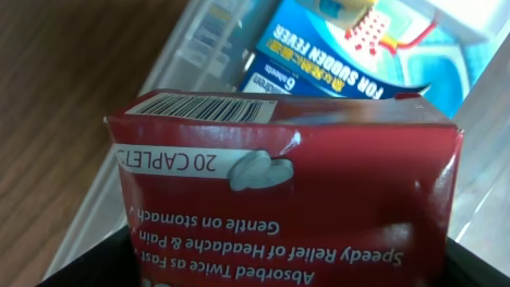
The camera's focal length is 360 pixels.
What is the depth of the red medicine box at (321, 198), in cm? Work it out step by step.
Actual size ≈ 6.4 cm
Opposite edges: (124, 198), (452, 198)
Size in pixels = 452 - 124 = 328 px
Distance from the camera = focal length × actual size / size in pixels = 360 × 6.4 / 328 = 7.0 cm
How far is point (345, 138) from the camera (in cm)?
6.5
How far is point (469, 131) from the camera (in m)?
0.201
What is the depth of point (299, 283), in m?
0.070
